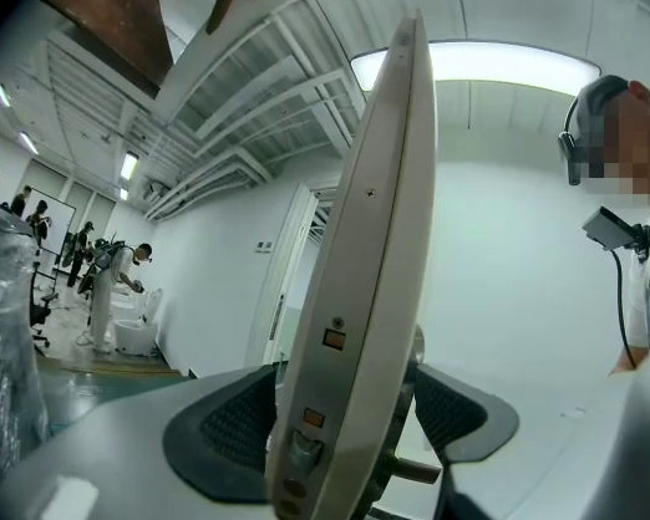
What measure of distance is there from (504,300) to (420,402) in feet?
3.041

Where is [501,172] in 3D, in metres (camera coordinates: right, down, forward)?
(1.017, -0.554, 0.790)

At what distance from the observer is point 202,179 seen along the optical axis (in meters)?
2.277

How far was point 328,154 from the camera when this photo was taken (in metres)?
1.713

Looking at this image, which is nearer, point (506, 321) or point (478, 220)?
point (506, 321)

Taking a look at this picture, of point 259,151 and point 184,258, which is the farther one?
point 184,258

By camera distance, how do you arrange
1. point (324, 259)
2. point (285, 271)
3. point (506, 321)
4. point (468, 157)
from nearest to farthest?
1. point (324, 259)
2. point (506, 321)
3. point (468, 157)
4. point (285, 271)

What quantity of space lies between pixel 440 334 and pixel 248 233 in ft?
6.165

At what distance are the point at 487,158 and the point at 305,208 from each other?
1412mm

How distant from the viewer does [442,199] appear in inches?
35.06

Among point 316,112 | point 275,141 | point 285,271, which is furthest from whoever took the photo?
point 275,141

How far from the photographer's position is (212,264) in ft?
6.769

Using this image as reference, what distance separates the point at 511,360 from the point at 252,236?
2.150 meters

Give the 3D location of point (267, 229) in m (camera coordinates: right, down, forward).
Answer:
(-0.556, -0.296, 1.791)

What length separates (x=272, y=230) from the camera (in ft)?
5.756

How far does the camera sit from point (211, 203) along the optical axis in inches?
100.92

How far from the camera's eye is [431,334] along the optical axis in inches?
27.96

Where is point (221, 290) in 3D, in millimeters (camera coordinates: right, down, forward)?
(-1098, 304, 1859)

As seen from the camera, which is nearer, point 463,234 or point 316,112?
point 463,234

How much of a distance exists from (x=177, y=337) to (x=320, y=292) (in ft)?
9.649

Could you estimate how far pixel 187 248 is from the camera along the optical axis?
2.507m

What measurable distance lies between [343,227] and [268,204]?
1.969 m

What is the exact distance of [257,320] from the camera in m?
1.533
